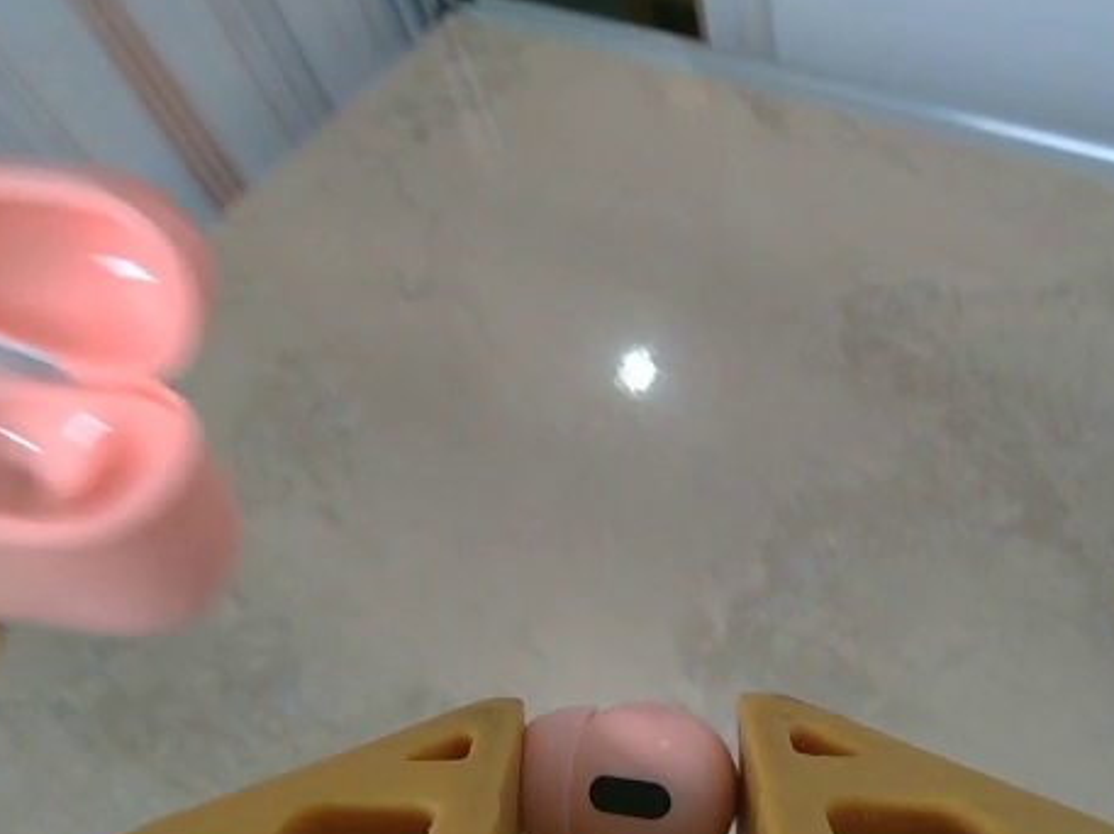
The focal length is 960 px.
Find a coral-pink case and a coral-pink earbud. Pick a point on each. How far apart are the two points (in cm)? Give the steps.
Coral-pink case: pixel (62, 498), depth: about 9.9 cm
Coral-pink earbud: pixel (625, 786), depth: about 8.2 cm
Gap across the image: about 6.3 cm
Depth gap = 9.9 - 8.2 = 1.7 cm
Straight-line distance = sqrt(gap across the image^2 + depth gap^2) = sqrt(6.3^2 + 1.7^2) = 6.5 cm
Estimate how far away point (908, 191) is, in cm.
58.6
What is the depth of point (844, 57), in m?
0.744
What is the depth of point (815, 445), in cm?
49.2
